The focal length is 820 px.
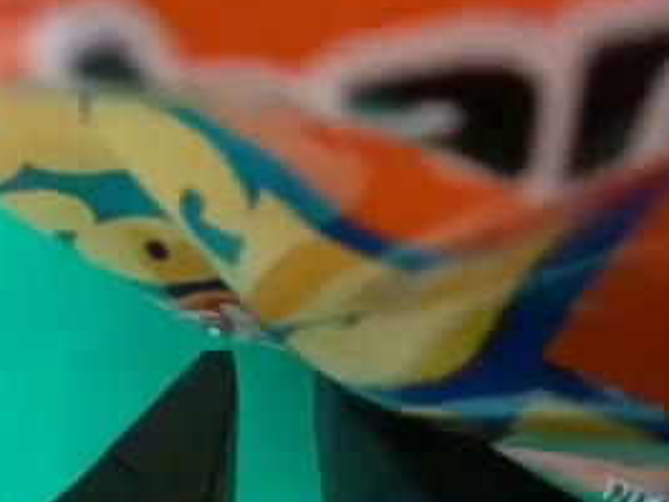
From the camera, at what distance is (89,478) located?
68 mm

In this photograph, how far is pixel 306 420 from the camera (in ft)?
0.400

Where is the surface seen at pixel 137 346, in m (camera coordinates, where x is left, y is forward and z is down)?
(0.032, 0.129, 0.015)

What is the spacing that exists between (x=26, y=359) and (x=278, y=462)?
1.85 inches

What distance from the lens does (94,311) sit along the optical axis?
0.428 feet

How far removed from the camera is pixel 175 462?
0.072m

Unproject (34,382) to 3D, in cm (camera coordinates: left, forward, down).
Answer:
(5.1, 13.4, 2.2)

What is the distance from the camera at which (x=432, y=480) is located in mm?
72

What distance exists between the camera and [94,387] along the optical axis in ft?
0.429

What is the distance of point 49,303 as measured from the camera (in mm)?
132

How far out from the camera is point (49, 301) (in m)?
0.132

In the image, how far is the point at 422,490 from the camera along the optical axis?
71 millimetres

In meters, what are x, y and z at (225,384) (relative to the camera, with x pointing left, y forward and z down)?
(0.012, 0.092, 0.015)
